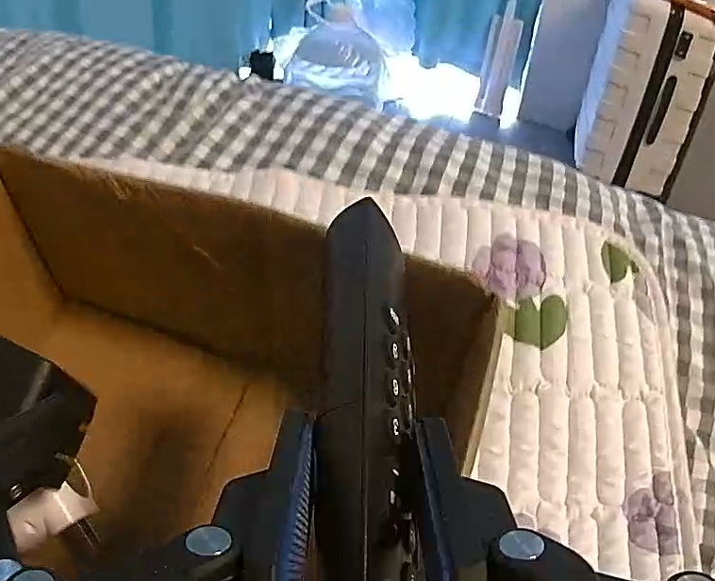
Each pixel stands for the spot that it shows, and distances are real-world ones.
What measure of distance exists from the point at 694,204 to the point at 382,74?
980mm

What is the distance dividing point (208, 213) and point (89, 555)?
0.152m

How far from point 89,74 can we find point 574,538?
1.588 ft

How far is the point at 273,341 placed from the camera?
25.1cm

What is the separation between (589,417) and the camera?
0.265 meters

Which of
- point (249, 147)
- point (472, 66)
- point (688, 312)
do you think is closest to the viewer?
point (688, 312)

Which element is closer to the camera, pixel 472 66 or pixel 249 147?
pixel 249 147

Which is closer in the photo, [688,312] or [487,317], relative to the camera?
[487,317]

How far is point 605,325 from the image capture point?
297mm

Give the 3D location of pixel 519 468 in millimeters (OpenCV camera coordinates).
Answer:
(74, 82, 252)

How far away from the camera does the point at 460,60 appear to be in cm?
196.7

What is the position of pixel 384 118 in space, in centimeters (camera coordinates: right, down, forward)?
(2.0, -12.9, 42.5)

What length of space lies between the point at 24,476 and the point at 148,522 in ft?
0.362

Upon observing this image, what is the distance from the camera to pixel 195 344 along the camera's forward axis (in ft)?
0.911

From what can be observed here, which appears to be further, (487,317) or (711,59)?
(711,59)

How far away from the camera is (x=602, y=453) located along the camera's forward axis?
253mm

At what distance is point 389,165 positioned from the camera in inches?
14.81

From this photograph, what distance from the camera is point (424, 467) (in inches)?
3.79

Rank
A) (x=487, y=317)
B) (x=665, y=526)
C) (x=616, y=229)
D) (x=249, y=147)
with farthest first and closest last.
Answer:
(x=249, y=147), (x=616, y=229), (x=665, y=526), (x=487, y=317)

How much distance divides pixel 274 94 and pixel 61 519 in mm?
341

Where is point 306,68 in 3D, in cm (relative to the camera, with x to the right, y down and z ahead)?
(-13.0, -55.8, 139.0)

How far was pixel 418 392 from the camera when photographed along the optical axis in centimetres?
24.1

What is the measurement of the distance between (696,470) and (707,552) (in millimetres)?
46
